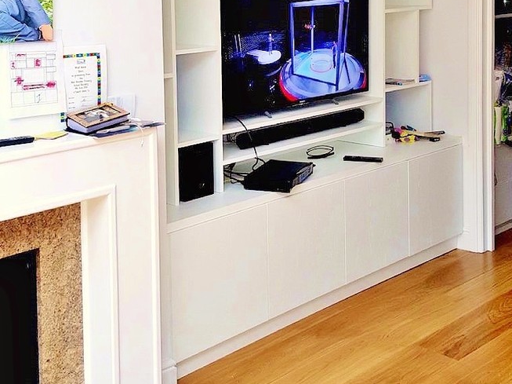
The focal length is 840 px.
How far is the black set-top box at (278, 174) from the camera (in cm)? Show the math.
Edges: (246, 175), (307, 179)
Actual size parallel to the image plane ≈ 28.3 cm
Size in pixels = sqrt((307 - 246)^2 + (179 - 175)^2) = 61 px
Depth = focal length * actual size / size in pixels = 840 * 28.3 / 61 = 389.7 cm
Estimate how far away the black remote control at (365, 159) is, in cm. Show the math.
Edges: (342, 158), (383, 160)
Actual size parallel to the image plane ≈ 21.1 cm
Size in pixels = sqrt((383 - 342)^2 + (160 - 158)^2) = 41 px
Depth = focal length * actual size / size in pixels = 840 * 21.1 / 41 = 432.3 cm
